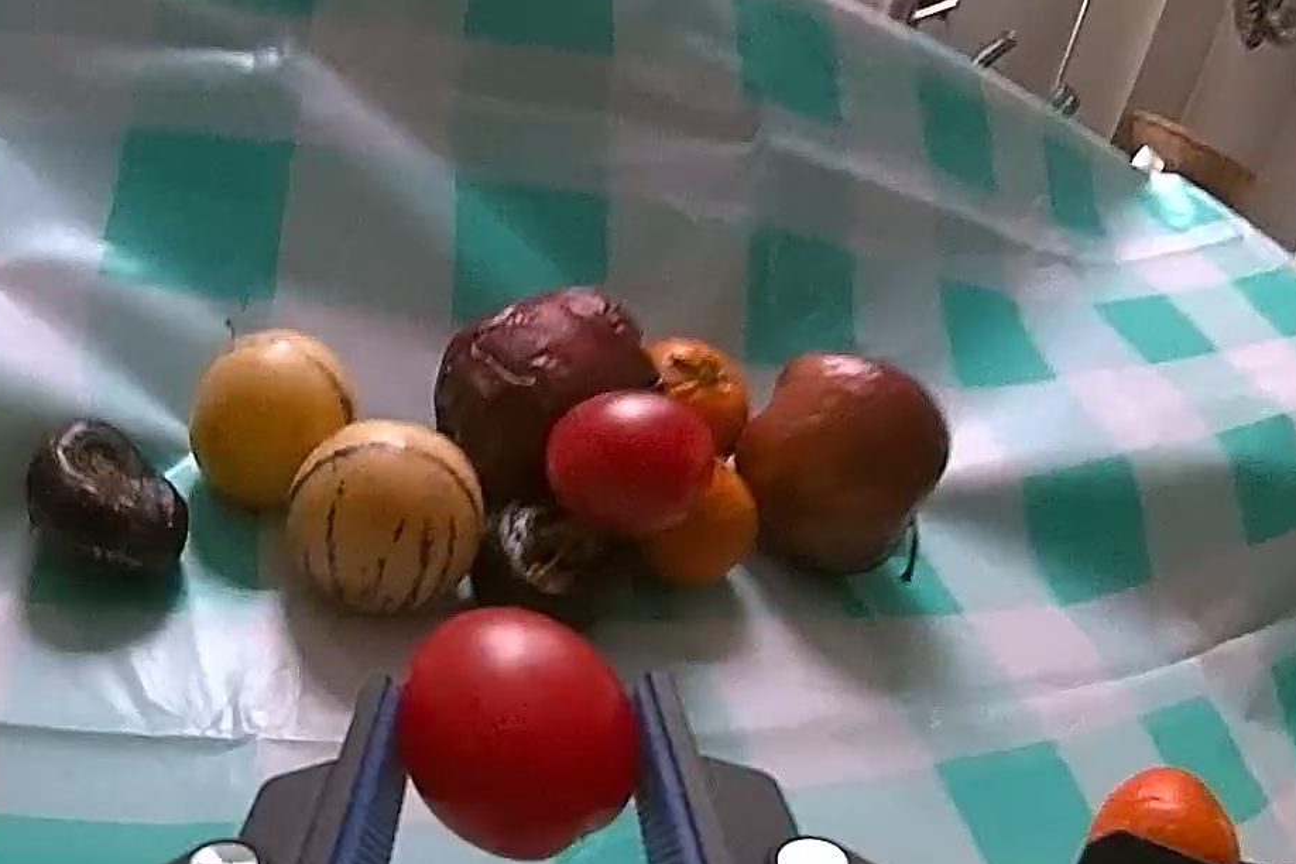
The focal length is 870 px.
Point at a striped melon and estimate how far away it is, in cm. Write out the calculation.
Pixel: (383, 521)
Edges: (288, 501), (482, 536)
Size in pixels = √((482 − 288)² + (536 − 501)²) = 197 px
Physical size ≈ 4.4 cm
Distance = focal length × physical size / size in pixels = 870 × 4.4 / 197 = 19.4 cm
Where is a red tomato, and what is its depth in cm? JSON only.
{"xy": [517, 729], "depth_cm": 10.7}
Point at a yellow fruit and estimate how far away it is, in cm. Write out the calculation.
Pixel: (267, 415)
Edges: (206, 481), (323, 343)
Size in pixels = √((323 − 206)² + (481 − 343)²) = 181 px
Physical size ≈ 4.6 cm
Distance = focal length × physical size / size in pixels = 870 × 4.6 / 181 = 22.1 cm
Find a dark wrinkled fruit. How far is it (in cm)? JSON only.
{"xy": [542, 380], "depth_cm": 22.4}
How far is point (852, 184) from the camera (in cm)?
33.8
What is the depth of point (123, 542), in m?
0.180
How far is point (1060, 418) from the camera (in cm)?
32.3
